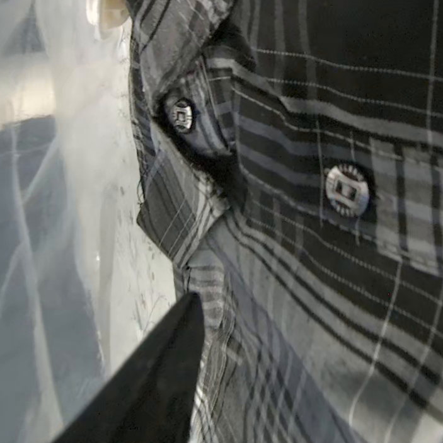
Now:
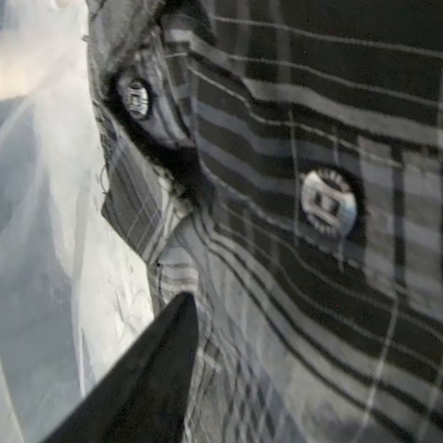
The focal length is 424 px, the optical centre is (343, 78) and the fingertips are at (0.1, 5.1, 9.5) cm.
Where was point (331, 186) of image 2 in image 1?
[349, 177]
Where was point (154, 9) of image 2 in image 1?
[202, 41]
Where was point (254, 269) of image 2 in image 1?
[280, 255]
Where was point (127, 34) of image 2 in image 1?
[177, 61]
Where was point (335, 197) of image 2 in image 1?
[353, 185]
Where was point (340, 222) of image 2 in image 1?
[357, 204]
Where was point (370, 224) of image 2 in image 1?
[379, 205]
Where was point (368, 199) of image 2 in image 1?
[378, 185]
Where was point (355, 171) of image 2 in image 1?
[367, 165]
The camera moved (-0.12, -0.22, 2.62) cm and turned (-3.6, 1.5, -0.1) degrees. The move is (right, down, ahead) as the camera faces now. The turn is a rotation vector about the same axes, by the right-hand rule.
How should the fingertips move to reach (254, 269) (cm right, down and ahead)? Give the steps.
Match in image 1: (280, 255)
Lens distortion: small
With the camera's turn undone = (280, 255) rotated by (3.6, -1.5, 0.1) degrees = (270, 225)
Disparity in y = 225 - 269 = -44 px
Pixels from centre = 225 - 78 = 147 px
Depth = (focal length × move down - pixels from centre × move ahead) / disparity = (424 × (-0.22) - 147 × 2.62) / (-44) = (-93.28 - 385.14) / (-44) = -478.42 / (-44) = 10.9 cm
Right of the camera ≈ -2.3 cm
Down from the camera ≈ 4.6 cm
From the fingertips = (right, down, depth) - fingertips = (-2.3, 4.6, 10.9) - (0.1, 5.1, 9.5) = (-2.4, -0.5, 1.4) cm
Is that point where the fingertips would close? maybe
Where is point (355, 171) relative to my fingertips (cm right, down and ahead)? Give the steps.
Match in image 1: (367, 165)
Lens distortion: small
With the camera's turn undone = (367, 165) rotated by (3.6, -1.5, 0.1) degrees = (356, 138)
Disparity in y = 138 - 171 = -33 px
Pixels from centre = 138 - 78 = 60 px
Depth = (focal length × move down - pixels from centre × move ahead) / disparity = (424 × (-0.22) - 60 × 2.62) / (-33) = (-93.28 - 157.2) / (-33) = -250.48 / (-33) = 7.6 cm
Right of the camera = (x - centre x) × depth / focal length = (355 - 343) × 7.6 / 424 = 0.2 cm
Down from the camera = (y - centre y) × depth / focal length = (171 - 78) × 7.6 / 424 = 1.7 cm
From the fingertips = (right, down, depth) - fingertips = (0.2, 1.7, 7.6) - (0.1, 5.1, 9.5) = (0.1, -3.4, -1.9) cm
Is that point where the fingertips would close? no
